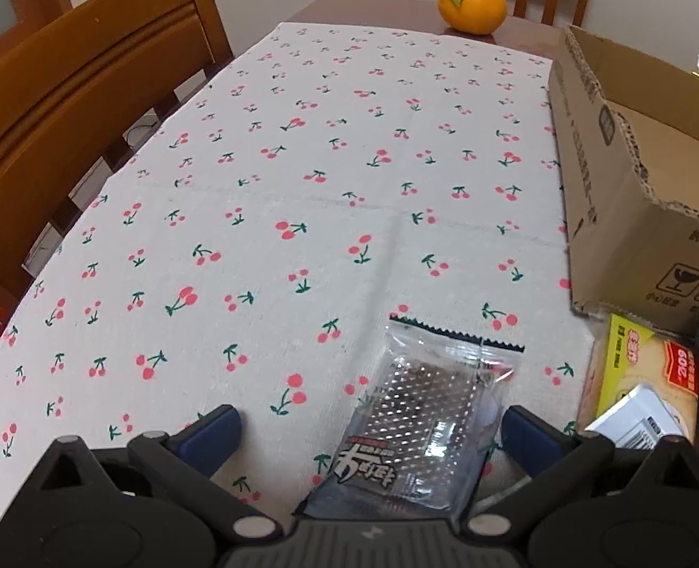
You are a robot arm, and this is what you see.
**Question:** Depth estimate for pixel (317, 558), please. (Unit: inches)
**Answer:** 1.9 in.

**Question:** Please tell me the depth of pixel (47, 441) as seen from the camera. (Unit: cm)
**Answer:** 14.1 cm.

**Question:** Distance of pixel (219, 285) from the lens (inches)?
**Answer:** 7.4 in.

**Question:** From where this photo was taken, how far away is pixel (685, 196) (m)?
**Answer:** 0.202 m.

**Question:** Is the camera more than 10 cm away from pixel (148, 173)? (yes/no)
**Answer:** Yes.

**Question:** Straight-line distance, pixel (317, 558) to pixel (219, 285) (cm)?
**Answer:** 15.6 cm.

